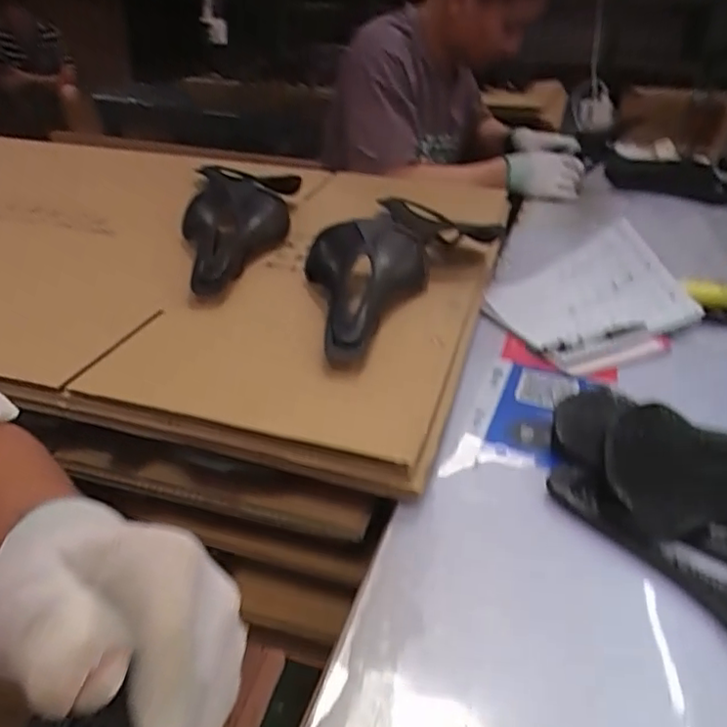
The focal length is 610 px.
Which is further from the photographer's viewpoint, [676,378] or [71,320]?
[71,320]

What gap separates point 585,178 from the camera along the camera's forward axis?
1148 mm

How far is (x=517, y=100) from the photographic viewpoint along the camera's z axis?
1681 mm

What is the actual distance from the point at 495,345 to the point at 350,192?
42.5cm

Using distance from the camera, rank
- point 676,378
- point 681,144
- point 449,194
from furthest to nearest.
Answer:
point 681,144 → point 449,194 → point 676,378

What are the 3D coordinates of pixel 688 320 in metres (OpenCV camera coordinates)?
(0.372, -0.050, 0.699)

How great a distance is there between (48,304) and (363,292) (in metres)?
0.453

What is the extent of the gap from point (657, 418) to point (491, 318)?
0.273 meters

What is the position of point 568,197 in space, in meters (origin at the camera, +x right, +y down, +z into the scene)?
(0.386, -0.312, 1.150)

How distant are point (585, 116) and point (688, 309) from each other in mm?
1224

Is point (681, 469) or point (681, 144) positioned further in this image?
point (681, 144)

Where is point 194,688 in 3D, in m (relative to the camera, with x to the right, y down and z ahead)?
(-0.049, 0.095, 0.178)

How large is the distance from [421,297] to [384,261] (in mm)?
61

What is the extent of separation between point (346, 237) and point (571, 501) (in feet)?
1.276

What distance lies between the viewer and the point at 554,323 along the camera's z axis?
2.525ft

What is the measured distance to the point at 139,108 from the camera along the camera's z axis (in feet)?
6.678

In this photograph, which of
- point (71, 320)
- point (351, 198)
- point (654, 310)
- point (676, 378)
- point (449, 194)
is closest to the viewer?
point (676, 378)

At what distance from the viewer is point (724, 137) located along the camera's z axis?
4.295 ft

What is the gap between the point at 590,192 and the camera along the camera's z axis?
3.662 feet

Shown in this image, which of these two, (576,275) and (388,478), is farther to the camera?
(576,275)

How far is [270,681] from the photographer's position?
111.1cm

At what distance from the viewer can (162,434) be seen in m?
0.495

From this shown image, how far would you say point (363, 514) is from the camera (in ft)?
1.599
